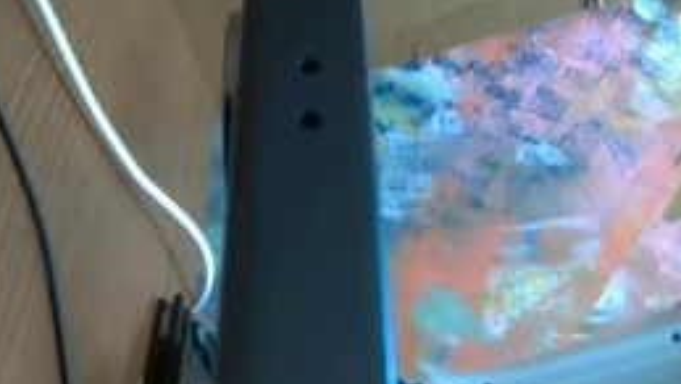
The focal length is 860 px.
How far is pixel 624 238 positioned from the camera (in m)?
1.170

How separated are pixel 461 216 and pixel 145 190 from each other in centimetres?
57.5

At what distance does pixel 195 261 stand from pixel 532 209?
0.544 m

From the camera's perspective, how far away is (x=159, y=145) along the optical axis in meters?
0.734

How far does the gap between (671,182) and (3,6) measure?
893mm

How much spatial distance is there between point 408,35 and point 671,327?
0.564 meters

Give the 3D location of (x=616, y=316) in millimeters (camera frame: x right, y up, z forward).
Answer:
(394, -178, 1247)

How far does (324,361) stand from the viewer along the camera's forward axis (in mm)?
74

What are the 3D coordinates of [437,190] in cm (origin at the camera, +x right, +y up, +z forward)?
(12.4, 0.3, 110.8)

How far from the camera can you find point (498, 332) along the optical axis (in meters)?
1.251

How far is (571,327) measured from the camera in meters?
1.252

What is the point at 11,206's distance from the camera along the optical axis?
1.479 feet

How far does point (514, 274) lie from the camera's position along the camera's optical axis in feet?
3.916

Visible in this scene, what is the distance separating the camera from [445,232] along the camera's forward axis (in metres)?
1.145

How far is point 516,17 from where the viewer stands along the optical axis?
0.970 m

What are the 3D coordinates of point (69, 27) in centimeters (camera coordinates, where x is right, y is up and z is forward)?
(-19.5, 11.9, 60.4)
